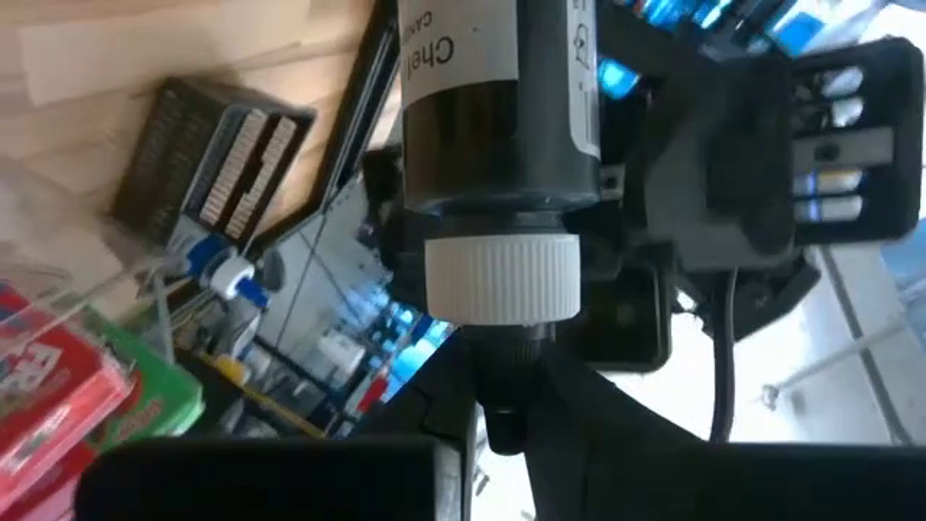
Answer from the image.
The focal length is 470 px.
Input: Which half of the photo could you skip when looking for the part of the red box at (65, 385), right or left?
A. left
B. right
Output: B
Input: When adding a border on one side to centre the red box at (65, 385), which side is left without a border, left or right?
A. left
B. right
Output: B
